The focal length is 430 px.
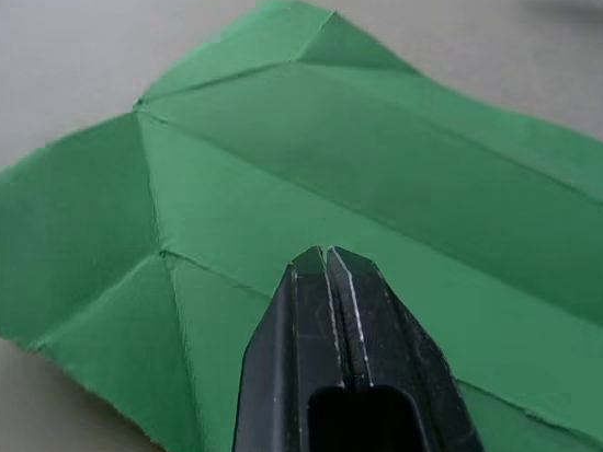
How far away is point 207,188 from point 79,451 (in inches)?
2.63

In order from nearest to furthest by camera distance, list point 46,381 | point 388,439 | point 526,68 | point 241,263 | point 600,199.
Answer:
1. point 388,439
2. point 46,381
3. point 241,263
4. point 600,199
5. point 526,68

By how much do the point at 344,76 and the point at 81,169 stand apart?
88mm

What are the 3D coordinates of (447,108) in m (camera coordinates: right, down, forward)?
(0.049, -0.039, 0.146)

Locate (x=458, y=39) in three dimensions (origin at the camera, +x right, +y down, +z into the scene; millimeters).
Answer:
(63, -75, 176)

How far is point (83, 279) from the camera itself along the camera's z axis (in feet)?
0.30

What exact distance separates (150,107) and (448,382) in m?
0.11

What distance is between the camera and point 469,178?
0.13 metres

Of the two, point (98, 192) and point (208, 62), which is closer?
point (98, 192)

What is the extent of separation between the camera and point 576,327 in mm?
108

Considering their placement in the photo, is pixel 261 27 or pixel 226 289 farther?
pixel 261 27

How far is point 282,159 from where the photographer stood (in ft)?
0.42

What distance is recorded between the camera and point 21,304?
84 millimetres

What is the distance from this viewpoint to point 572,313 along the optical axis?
0.11 meters

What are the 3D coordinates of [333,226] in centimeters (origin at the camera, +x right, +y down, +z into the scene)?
(0.9, 0.0, 11.8)

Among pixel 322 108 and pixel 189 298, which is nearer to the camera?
pixel 189 298

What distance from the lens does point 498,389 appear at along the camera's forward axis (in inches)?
3.72

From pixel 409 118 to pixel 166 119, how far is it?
0.248 feet

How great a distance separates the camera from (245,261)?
105 mm

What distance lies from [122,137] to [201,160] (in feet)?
0.07

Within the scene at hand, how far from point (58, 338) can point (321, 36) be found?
127 mm

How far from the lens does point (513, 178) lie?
5.16 inches

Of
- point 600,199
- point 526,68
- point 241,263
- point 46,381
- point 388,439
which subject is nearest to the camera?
point 388,439
